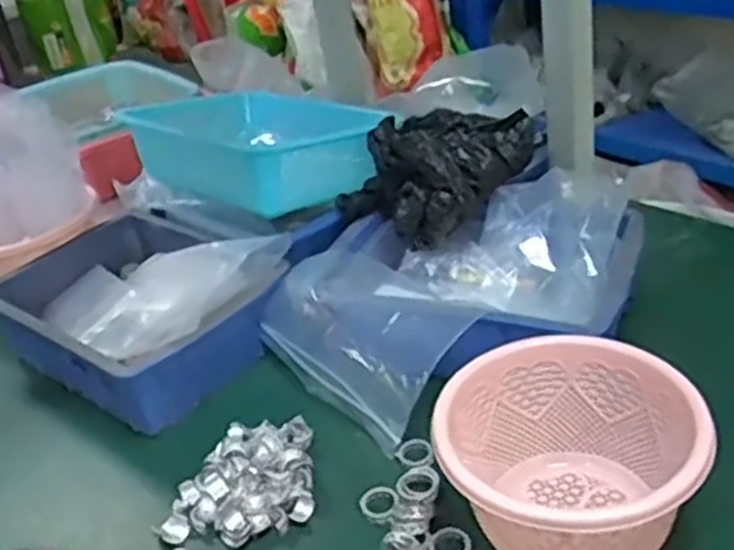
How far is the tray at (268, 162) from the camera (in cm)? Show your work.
Edge pixels: (115, 117), (370, 155)
Real size ≈ 25.6 cm
Size in the image = √((370 − 115)² + (155 − 117)²) = 258 px
Focal length ≈ 820 px
Depth = focal length × real size / size in the image = 820 × 25.6 / 258 = 81.4 cm
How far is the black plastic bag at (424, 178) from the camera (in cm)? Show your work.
Edge pixels: (337, 207), (534, 121)
Real size ≈ 19.6 cm
Size in the image = √((534 − 337)² + (207 − 121)²) = 215 px
Depth = focal length × real size / size in the image = 820 × 19.6 / 215 = 74.8 cm
